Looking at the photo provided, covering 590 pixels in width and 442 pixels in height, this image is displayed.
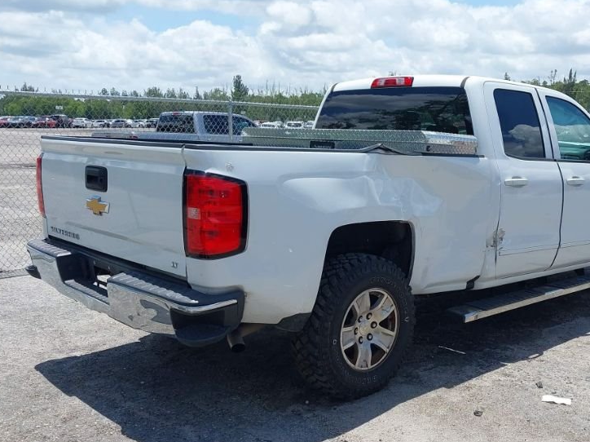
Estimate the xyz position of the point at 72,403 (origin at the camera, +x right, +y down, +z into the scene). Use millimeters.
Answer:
(-1389, 1140, 4464)

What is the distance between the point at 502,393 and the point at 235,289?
2.00 m

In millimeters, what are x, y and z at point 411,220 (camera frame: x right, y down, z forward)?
(754, -3, 4511)

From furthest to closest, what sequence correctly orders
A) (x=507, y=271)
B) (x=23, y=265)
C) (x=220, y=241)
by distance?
(x=23, y=265)
(x=507, y=271)
(x=220, y=241)

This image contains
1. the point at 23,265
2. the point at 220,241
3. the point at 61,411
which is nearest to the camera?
the point at 220,241

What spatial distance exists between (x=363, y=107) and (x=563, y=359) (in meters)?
2.56

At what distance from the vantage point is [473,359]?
5201mm

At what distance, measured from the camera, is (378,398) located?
446 centimetres

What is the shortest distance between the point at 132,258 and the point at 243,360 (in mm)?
1361

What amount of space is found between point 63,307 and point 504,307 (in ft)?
13.0

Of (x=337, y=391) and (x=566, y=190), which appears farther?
(x=566, y=190)

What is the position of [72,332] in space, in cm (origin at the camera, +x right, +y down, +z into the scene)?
(-182, 92, 590)

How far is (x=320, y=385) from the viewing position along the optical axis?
13.9ft

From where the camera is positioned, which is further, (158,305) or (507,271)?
(507,271)

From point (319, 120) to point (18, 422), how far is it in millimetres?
3368

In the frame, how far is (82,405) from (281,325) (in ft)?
4.64

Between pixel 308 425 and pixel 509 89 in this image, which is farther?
pixel 509 89

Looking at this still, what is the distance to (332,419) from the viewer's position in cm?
417

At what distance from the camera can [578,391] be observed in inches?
179

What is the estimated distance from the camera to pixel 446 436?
392 centimetres

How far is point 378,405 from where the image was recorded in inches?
171

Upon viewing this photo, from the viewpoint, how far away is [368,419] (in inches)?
164

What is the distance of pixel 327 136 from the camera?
5.61m
